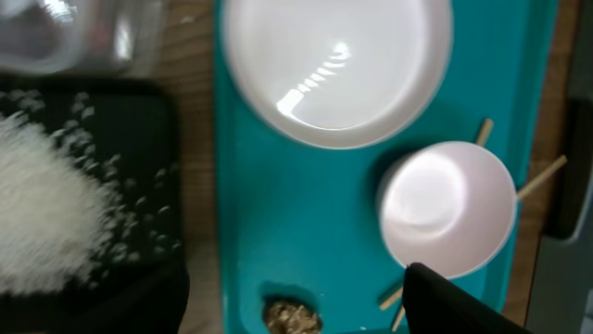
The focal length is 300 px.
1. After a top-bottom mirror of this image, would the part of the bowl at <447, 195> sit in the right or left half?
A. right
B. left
A
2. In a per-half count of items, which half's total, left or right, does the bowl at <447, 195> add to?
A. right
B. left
A
